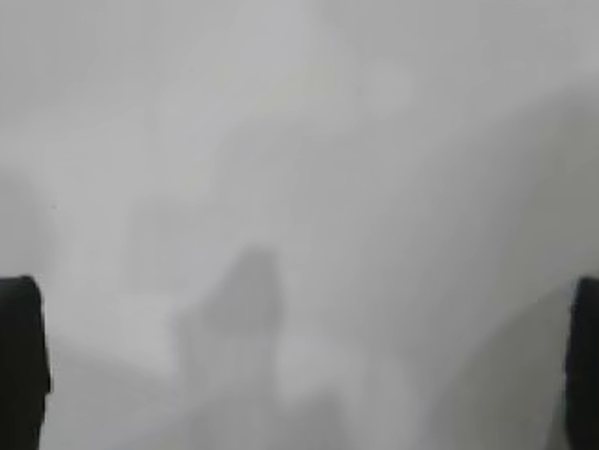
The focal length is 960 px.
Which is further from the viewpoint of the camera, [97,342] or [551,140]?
[551,140]

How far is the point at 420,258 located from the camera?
278 mm

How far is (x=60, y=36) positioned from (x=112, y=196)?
0.151 ft

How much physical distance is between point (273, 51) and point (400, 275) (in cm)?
7.3

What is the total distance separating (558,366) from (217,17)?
5.55 inches

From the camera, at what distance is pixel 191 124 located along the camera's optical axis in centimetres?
26.5

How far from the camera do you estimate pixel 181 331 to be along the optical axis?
0.259m

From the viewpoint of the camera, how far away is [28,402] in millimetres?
118

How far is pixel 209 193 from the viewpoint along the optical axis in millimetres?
264

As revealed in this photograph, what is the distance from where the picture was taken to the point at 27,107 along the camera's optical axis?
0.254 meters

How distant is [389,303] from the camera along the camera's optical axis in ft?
0.899

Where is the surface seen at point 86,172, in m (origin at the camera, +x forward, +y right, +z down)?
(0.257, -0.056, -0.014)

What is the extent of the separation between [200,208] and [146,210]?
0.015 metres

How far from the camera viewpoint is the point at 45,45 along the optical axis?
25.7 cm

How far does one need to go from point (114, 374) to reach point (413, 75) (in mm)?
119

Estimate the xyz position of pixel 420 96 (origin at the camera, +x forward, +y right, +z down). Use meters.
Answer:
(0.283, 0.036, -0.038)

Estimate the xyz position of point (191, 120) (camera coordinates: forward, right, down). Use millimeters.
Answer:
(265, -30, -29)

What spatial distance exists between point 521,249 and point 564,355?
1.29 inches

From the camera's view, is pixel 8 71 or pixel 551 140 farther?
pixel 551 140

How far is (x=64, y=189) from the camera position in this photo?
0.255 meters
